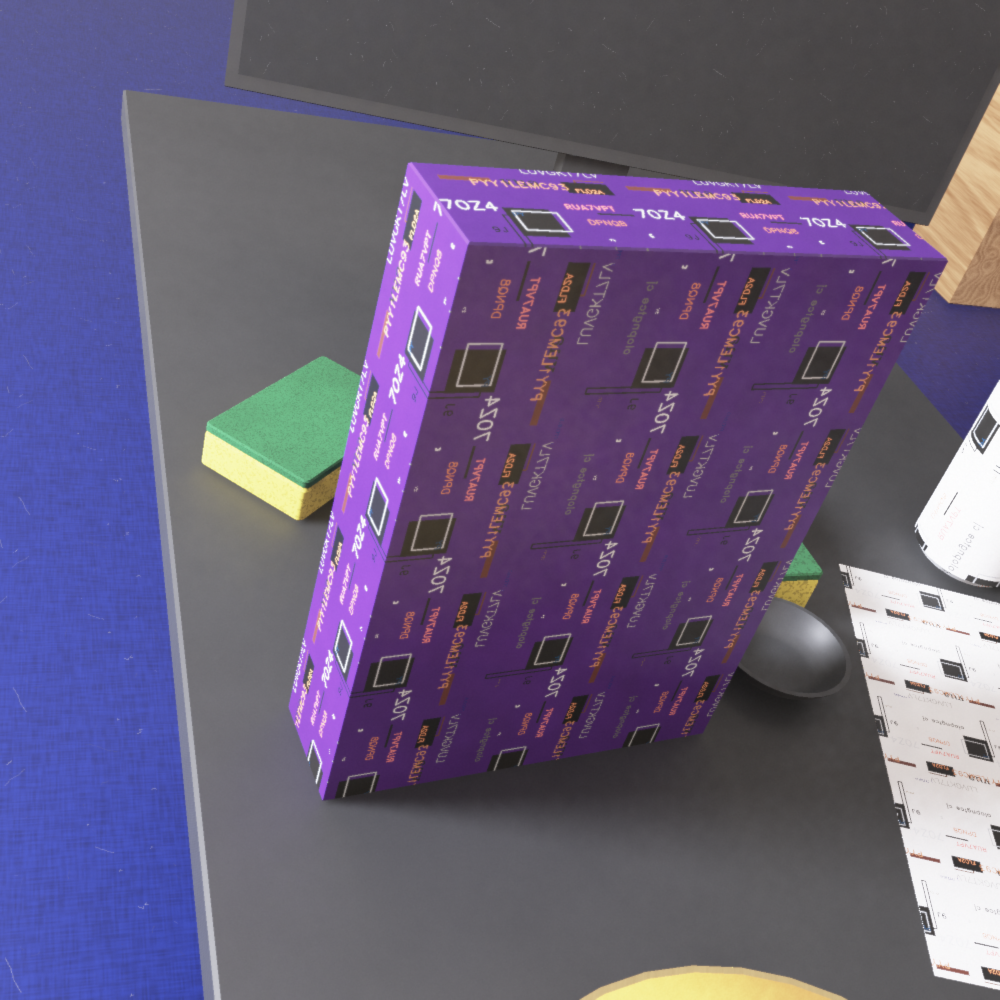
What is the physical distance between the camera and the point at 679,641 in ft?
1.953

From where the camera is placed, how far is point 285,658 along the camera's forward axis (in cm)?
62.9

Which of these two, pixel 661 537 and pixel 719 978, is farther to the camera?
pixel 661 537

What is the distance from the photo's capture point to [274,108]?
2.691 metres

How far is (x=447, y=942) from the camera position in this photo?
527 mm

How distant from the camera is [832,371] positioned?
1.674 ft

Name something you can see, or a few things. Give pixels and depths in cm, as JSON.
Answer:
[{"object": "sponge", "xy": [288, 438], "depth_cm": 72.1}, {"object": "monitor", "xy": [656, 82], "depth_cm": 97.9}]

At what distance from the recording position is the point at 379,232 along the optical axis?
1017 mm

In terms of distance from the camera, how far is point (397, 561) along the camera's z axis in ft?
1.583

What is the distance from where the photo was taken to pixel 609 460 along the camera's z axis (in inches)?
19.39

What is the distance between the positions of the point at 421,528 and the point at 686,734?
24.6 centimetres

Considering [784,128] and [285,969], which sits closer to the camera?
[285,969]

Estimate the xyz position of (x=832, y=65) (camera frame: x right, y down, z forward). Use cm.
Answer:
(26.1, -34.1, 98.7)

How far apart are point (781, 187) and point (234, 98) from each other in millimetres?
2388

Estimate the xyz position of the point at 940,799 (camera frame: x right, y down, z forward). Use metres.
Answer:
(0.234, 0.159, 0.668)

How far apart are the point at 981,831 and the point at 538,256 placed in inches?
16.71

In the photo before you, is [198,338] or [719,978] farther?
[198,338]

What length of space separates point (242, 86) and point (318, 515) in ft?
1.312
